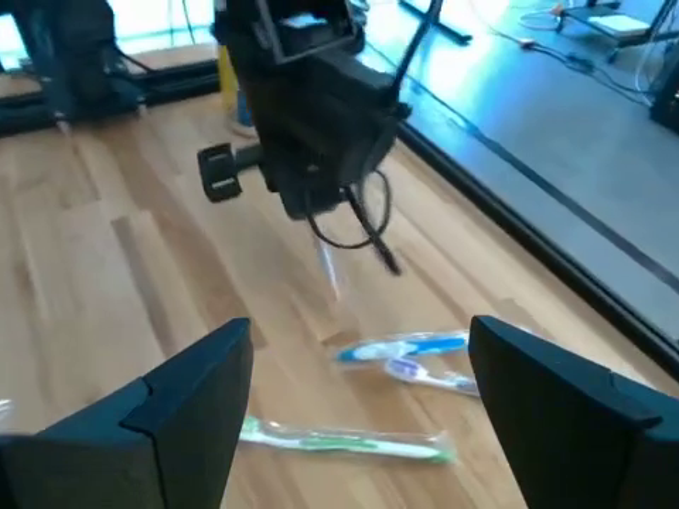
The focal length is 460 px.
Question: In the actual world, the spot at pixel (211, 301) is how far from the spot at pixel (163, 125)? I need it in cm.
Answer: 32.4 centimeters

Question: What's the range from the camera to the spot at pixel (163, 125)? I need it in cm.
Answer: 63.9 centimeters

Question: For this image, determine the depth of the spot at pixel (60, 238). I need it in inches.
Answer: 19.0 inches

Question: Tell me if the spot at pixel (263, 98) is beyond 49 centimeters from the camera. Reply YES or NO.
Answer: NO

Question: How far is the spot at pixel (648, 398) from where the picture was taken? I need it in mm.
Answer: 67 millimeters

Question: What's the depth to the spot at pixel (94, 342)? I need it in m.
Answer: 0.404 meters

